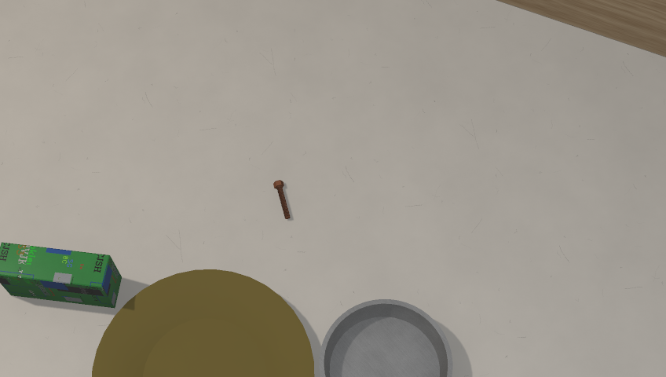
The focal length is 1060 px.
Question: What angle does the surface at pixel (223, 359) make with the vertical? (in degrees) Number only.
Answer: 90

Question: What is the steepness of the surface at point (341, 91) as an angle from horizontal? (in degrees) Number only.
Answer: 0

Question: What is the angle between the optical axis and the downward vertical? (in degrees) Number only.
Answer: 24

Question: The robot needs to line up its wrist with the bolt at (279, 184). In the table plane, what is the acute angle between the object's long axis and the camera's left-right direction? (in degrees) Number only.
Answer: 75

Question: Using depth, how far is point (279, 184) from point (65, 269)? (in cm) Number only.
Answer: 19.9

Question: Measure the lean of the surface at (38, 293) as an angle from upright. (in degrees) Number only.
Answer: 0

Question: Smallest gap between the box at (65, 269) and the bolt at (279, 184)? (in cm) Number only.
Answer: 14.8

